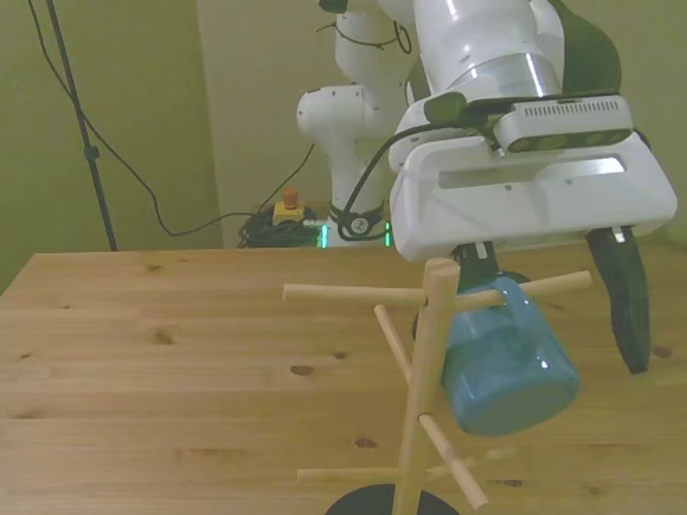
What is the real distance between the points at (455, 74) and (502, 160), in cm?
7.6
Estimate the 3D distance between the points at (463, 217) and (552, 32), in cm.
24.8
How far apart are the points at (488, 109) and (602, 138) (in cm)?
9.4
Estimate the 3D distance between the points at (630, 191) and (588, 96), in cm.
13.0
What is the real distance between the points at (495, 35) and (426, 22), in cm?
6.4
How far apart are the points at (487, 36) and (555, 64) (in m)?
0.110
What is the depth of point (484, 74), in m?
0.390
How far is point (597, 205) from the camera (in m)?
0.379
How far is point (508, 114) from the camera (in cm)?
38.0
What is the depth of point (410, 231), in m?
0.370
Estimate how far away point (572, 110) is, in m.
0.478
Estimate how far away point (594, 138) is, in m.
0.397
